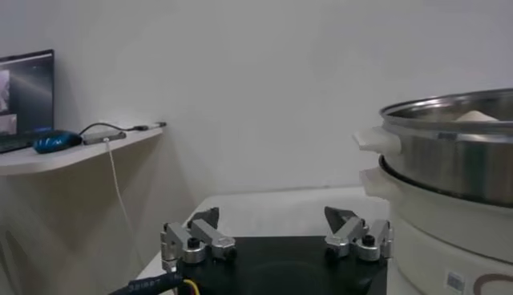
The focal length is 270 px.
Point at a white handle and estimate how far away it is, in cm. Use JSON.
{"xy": [374, 139], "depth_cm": 32.0}
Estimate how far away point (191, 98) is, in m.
0.707
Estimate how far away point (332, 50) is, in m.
0.614
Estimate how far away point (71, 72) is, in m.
0.756
